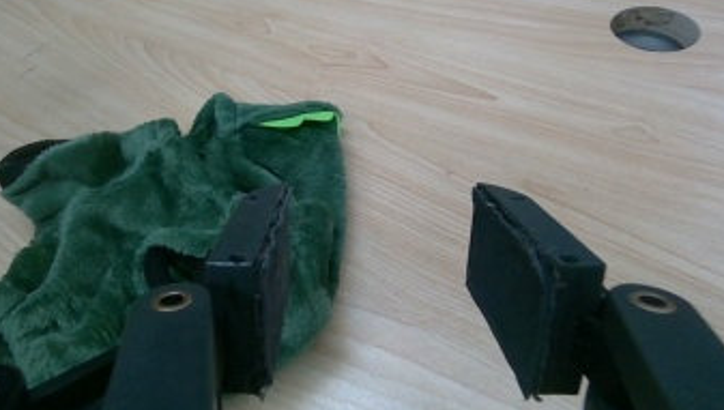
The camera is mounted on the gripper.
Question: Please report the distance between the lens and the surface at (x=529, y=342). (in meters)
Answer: 0.079 m

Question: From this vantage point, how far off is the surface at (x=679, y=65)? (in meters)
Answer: 0.272 m

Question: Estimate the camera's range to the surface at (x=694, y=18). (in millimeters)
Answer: 297 mm

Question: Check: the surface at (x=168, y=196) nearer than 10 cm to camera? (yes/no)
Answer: no

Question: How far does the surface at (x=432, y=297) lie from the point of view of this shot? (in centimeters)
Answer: 20.1 cm

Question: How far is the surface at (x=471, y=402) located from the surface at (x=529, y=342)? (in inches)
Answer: 4.3 in

